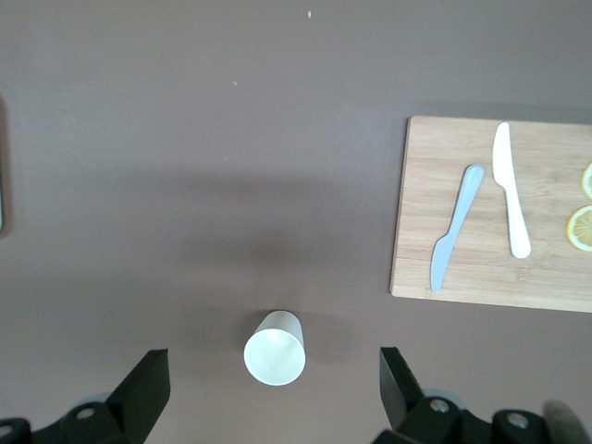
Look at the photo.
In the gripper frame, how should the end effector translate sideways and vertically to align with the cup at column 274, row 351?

1.8 centimetres left / 14.8 centimetres down

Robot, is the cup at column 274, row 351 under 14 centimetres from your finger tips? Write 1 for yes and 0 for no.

0

